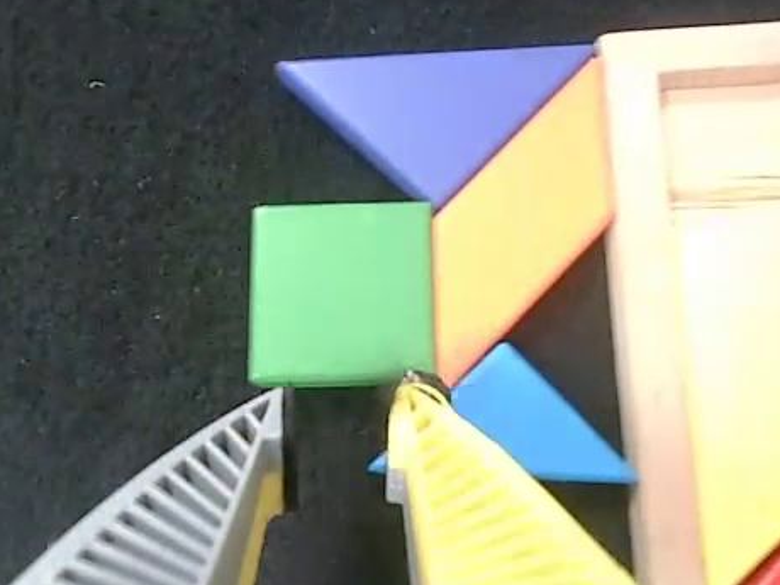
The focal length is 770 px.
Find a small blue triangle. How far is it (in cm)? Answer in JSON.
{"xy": [526, 416], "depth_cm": 14.2}
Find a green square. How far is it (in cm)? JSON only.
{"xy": [338, 292], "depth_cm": 14.6}
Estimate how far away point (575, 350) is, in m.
0.146
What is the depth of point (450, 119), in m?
0.155
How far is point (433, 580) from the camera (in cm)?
8.9
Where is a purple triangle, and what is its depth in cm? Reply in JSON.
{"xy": [436, 111], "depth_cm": 15.5}
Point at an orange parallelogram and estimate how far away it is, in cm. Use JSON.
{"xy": [519, 231], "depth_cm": 14.9}
